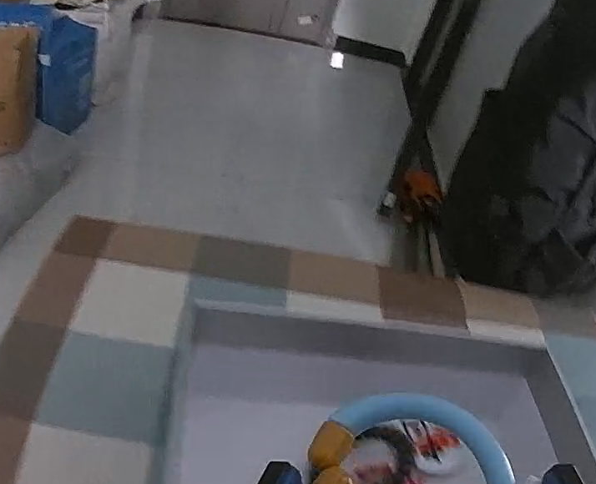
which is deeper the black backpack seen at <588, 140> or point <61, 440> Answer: black backpack seen at <588, 140>
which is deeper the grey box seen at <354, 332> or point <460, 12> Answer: point <460, 12>
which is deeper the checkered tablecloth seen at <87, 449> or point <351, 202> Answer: point <351, 202>
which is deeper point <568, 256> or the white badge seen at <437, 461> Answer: point <568, 256>
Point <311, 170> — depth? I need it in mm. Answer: 1368
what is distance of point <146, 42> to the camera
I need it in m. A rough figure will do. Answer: 2.02
